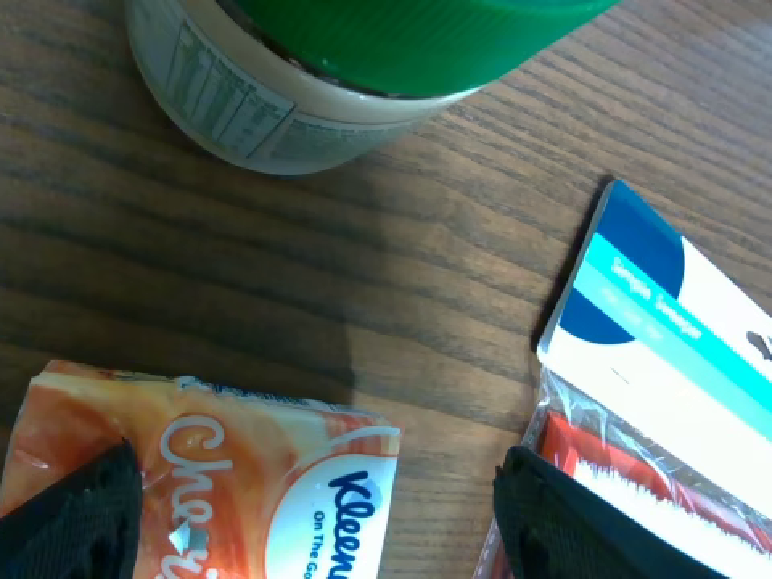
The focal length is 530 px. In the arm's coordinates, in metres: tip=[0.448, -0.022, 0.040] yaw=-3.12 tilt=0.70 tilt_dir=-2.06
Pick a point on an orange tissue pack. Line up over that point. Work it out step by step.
Orange tissue pack: at (259, 483)
Going straight down, the gripper lands at: (303, 469)
Error right in the picture ≈ -0.008 m
Error up in the picture ≈ -0.002 m
Picture right, in the arm's axes = (cos(yaw), sin(yaw)) = (cos(-3.12), sin(-3.12)) = (-1.000, -0.022)
Picture up, in the arm's axes = (-sin(yaw), cos(yaw)) = (0.022, -1.000)
Move = error right · picture right + error up · picture up = -0.008 · (-1.000, -0.022) + (-0.002) · (0.022, -1.000) = (0.008, 0.002) m
New position = tip + move = (0.448, -0.022) + (0.008, 0.002) = (0.456, -0.020) m
Distance to move = √(0.008² + 0.002²) = 0.008 m
Lined up before moving (within 0.02 m)? 0.008 < 0.02, so yes
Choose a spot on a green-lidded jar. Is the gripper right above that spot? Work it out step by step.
Green-lidded jar: at (283, 81)
Going straight down, the gripper lands at: (303, 469)
Error right in the picture ≈ -0.016 m
Error up in the picture ≈ 0.059 m
Picture right, in the arm's axes = (cos(yaw), sin(yaw)) = (cos(-3.12), sin(-3.12)) = (-1.000, -0.022)
Picture up, in the arm's axes = (-sin(yaw), cos(yaw)) = (0.022, -1.000)
Move = error right · picture right + error up · picture up = -0.016 · (-1.000, -0.022) + 0.059 · (0.022, -1.000) = (0.017, -0.059) m
New position = tip + move = (0.448, -0.022) + (0.017, -0.059) = (0.465, -0.081) m
Distance to move = √(0.017² + (-0.059)²) = 0.061 m
Lined up (within 0.02 m)? 0.061 ≥ 0.02, so no
